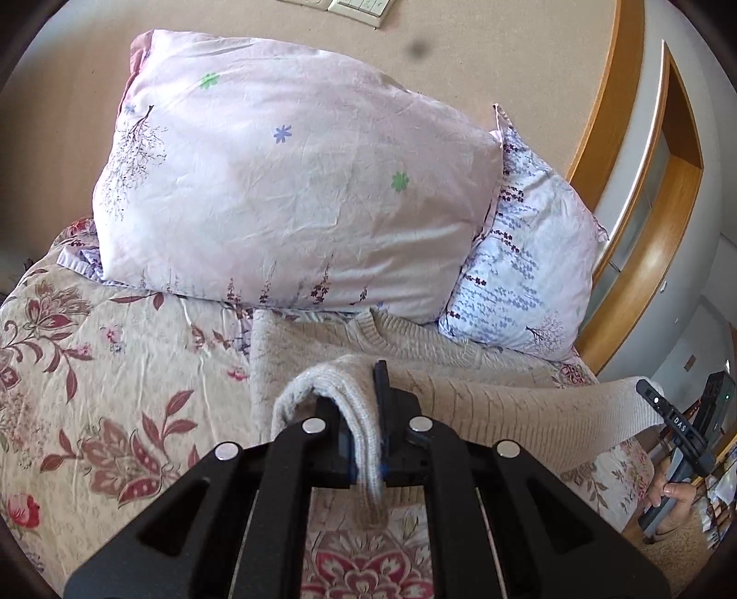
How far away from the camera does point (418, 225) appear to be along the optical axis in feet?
1.10

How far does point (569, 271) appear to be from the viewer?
463 millimetres

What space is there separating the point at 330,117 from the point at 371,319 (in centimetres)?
25.3

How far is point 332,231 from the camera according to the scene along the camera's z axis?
0.938 ft

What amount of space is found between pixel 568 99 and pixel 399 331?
2.079 ft

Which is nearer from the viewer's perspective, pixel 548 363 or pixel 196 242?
pixel 196 242

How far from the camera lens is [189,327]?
26.1 centimetres

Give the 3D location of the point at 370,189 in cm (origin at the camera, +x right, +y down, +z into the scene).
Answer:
(0.4, -11.8, 28.4)

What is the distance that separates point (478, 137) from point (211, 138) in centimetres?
33.9

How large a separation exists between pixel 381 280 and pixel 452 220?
5.25 inches

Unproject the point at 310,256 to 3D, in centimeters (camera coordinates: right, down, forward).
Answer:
(-6.0, -4.7, 29.3)

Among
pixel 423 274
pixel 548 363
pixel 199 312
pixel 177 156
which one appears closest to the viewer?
pixel 177 156

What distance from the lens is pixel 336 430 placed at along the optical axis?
0.261 ft

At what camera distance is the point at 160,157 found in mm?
212

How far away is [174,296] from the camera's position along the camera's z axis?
11.38 inches

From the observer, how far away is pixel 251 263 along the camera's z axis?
0.902ft

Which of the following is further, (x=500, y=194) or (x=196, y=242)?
(x=500, y=194)
